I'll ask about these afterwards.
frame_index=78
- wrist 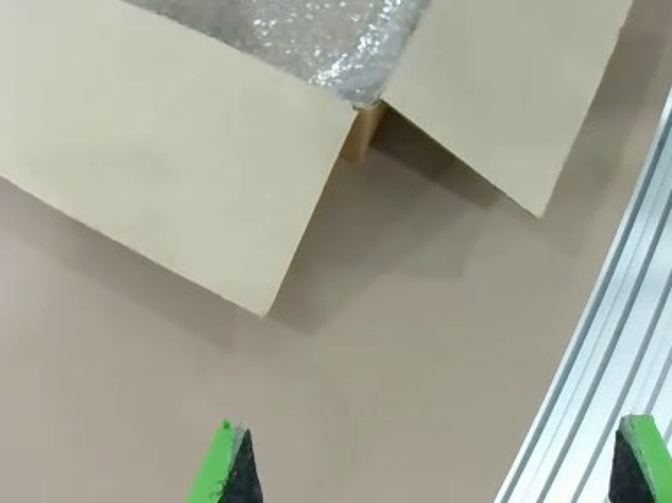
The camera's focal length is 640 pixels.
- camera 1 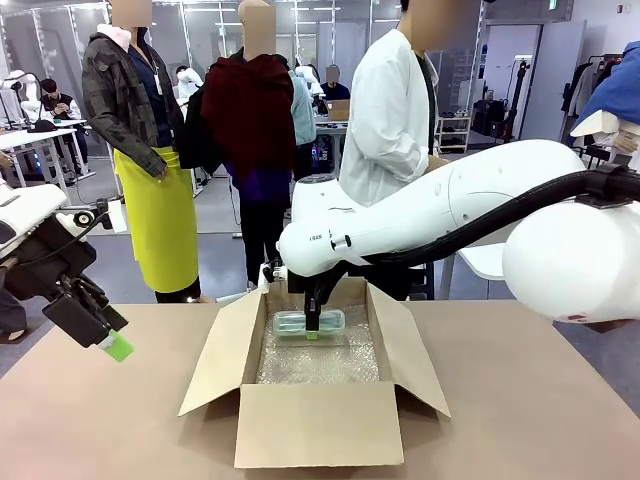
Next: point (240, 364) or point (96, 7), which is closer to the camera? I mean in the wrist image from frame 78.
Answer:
point (96, 7)
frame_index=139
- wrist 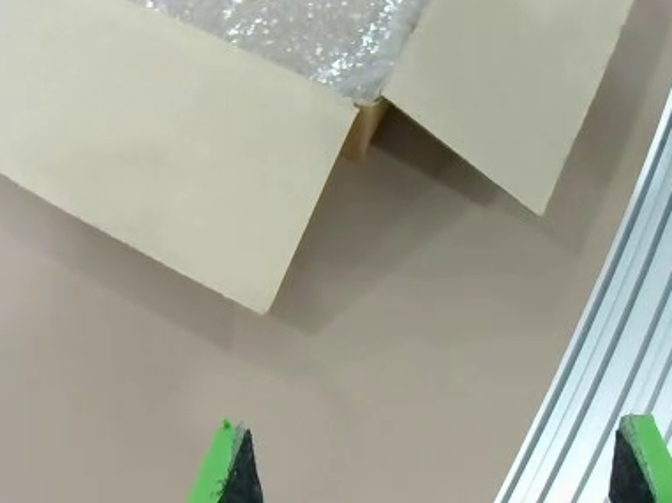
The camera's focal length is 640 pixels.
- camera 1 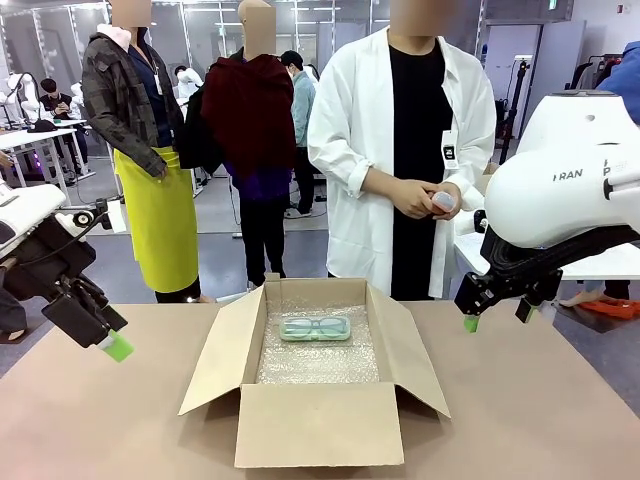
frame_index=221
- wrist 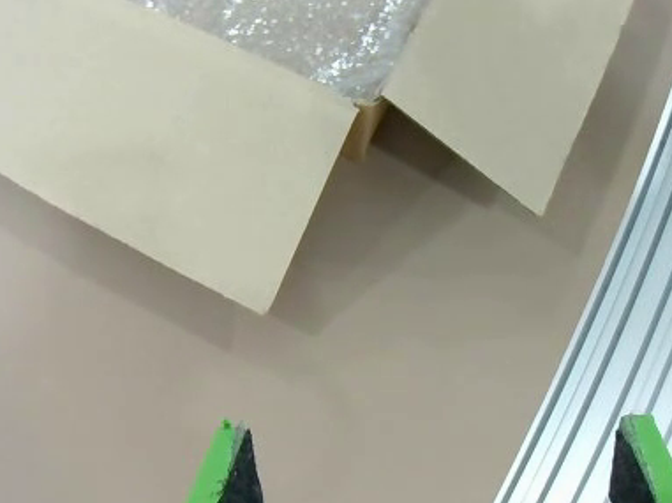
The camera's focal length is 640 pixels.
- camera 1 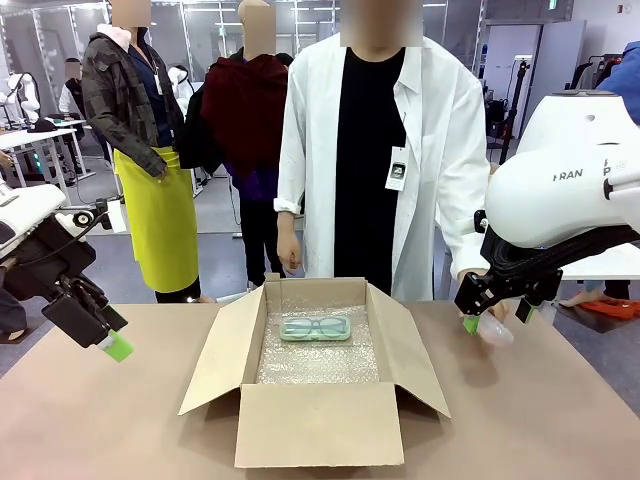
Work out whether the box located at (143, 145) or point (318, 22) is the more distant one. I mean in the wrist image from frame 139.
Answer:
point (318, 22)
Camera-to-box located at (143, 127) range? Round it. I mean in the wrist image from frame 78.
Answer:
34 centimeters
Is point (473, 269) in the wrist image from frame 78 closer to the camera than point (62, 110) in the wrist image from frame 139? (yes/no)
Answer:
no
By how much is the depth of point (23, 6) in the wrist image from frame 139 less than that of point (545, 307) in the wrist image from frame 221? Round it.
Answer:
6 centimeters
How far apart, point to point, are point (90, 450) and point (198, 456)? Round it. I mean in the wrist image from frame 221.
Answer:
7 centimeters
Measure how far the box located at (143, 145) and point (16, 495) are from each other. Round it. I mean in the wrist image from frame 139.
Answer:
24 centimeters
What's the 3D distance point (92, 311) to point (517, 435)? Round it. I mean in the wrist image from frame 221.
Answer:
28 centimeters
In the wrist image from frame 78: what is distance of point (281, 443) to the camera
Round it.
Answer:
38 centimeters
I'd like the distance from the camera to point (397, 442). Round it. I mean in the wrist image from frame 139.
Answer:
38 centimeters
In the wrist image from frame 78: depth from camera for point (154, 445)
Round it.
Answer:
38 centimeters
